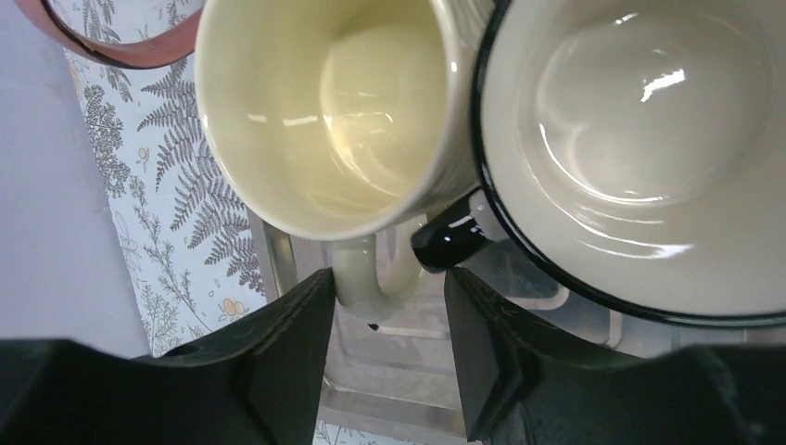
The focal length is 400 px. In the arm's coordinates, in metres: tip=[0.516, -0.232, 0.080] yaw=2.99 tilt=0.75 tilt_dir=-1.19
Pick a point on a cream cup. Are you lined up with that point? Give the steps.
Cream cup: pixel (325, 103)
Spot straight below the gripper: (389, 276)
Offset right in the image ≈ -0.030 m
Offset up in the image ≈ 0.063 m
Image right, in the arm's axes = (cos(yaw), sin(yaw)) = (cos(2.99), sin(2.99)) = (-0.989, 0.151)
Image up, in the arm's axes = (-sin(yaw), cos(yaw)) = (-0.151, -0.989)
Move = offset right × image right + offset up × image up = -0.030 × (-0.989, 0.151) + 0.063 × (-0.151, -0.989) = (0.020, -0.067) m
New position = tip + move = (0.516, -0.232) + (0.020, -0.067) = (0.536, -0.299) m
Distance to move = √(0.020² + (-0.067)²) = 0.070 m
Lined up (within 0.02 m)? 0.070 ≥ 0.02, so no
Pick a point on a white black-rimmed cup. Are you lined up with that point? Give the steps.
White black-rimmed cup: pixel (630, 139)
Spot straight below the gripper: (389, 276)
Offset right in the image ≈ 0.078 m
Offset up in the image ≈ 0.050 m
Image right, in the arm's axes = (cos(yaw), sin(yaw)) = (cos(2.99), sin(2.99)) = (-0.989, 0.151)
Image up, in the arm's axes = (-sin(yaw), cos(yaw)) = (-0.151, -0.989)
Move = offset right × image right + offset up × image up = 0.078 × (-0.989, 0.151) + 0.050 × (-0.151, -0.989) = (-0.085, -0.038) m
New position = tip + move = (0.516, -0.232) + (-0.085, -0.038) = (0.431, -0.270) m
Distance to move = √((-0.085)² + (-0.038)²) = 0.093 m
Lined up (within 0.02 m)? 0.093 ≥ 0.02, so no
